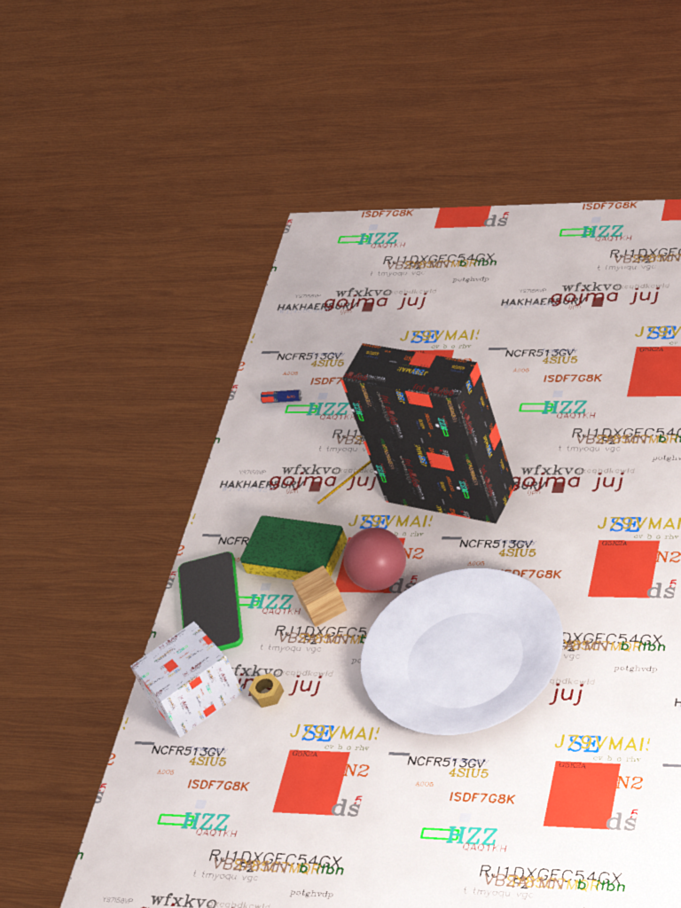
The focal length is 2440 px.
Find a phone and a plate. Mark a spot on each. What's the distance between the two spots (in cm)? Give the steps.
Phone: at (212, 598), depth: about 283.8 cm
Plate: at (462, 651), depth: about 269.8 cm
Offset across the image: about 28.8 cm
Depth offset = 283.8 - 269.8 = 14.0 cm
Distance = sqrt(offset across the image^2 + depth offset^2) = sqrt(28.8^2 + 14.0^2) = 32.0 cm
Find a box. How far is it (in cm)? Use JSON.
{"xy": [429, 432], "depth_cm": 273.0}
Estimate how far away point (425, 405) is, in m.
2.69
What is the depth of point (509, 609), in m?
2.71
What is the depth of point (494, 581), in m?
2.73
